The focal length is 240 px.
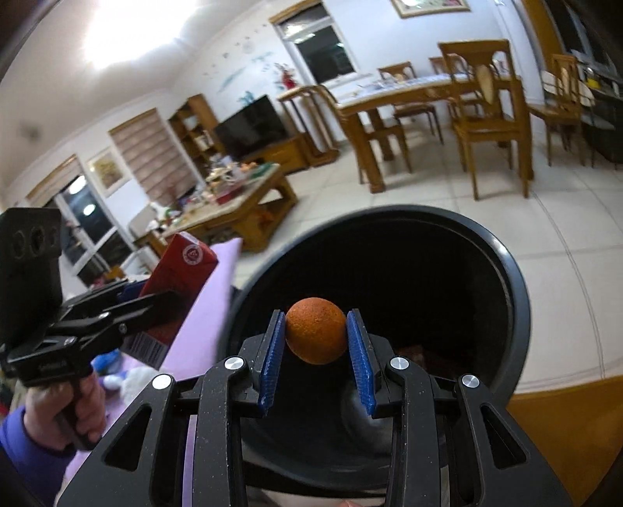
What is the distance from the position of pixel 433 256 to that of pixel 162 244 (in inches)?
120.53

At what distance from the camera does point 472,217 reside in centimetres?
117.4

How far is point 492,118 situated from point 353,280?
1.492 meters

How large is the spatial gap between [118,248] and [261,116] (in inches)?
110.87

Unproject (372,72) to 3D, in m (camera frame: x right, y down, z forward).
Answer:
(0.750, -2.368, 2.279)

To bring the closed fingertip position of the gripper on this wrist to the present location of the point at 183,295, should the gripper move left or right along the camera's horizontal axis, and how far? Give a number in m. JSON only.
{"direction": "left", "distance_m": 0.079}

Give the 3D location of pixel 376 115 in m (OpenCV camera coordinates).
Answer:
(0.618, -1.402, 1.968)

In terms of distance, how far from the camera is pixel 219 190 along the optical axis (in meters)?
2.038

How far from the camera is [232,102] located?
3.097 meters

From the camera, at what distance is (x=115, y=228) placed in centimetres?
266.6

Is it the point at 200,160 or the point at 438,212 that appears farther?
the point at 200,160

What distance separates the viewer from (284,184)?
2.193 m

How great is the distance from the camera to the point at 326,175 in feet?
8.474

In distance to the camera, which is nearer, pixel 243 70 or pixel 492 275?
pixel 492 275

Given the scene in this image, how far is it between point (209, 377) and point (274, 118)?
341.0cm

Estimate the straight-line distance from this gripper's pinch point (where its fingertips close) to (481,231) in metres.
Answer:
0.169

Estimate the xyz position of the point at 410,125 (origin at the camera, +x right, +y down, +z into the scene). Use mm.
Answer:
(1325, -1829, 2704)

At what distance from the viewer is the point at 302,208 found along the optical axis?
2169 millimetres

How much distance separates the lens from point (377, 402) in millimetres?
64

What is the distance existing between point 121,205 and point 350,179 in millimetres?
3248

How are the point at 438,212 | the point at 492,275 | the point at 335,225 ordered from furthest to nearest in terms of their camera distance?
1. the point at 335,225
2. the point at 438,212
3. the point at 492,275

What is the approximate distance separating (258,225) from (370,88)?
1.373 meters

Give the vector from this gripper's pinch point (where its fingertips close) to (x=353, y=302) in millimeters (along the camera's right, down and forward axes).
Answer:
(52, 18, 181)

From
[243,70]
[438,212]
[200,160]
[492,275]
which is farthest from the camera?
[200,160]

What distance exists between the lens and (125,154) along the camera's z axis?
2.663 meters

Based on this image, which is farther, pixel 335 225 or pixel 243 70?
pixel 243 70

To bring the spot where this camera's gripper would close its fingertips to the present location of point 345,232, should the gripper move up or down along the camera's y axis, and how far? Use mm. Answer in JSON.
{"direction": "up", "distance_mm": 70}
